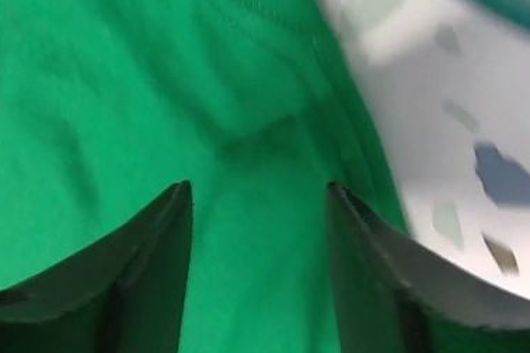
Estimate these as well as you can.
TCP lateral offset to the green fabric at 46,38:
Left 2.7 inches.
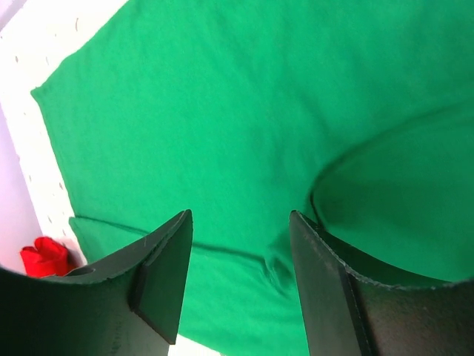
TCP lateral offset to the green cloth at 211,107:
Left 0.8 inches.
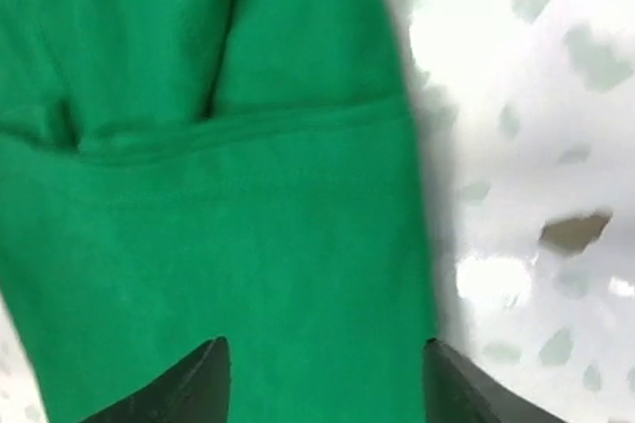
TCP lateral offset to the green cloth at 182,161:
Left 1.9 inches.
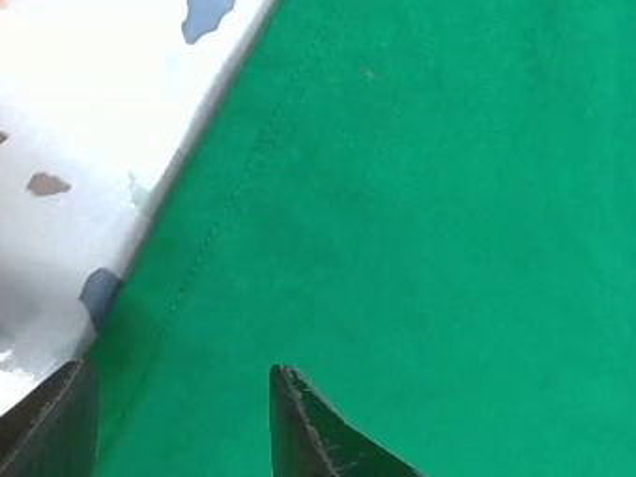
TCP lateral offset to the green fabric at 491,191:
Right 3.6 inches.
